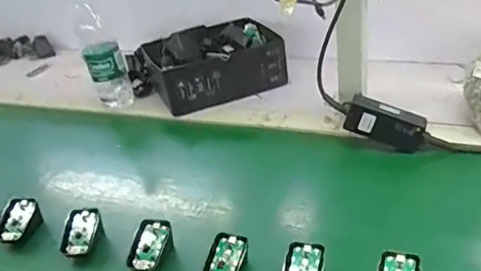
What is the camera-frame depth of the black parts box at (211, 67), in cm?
96.0
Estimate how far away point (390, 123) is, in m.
0.709
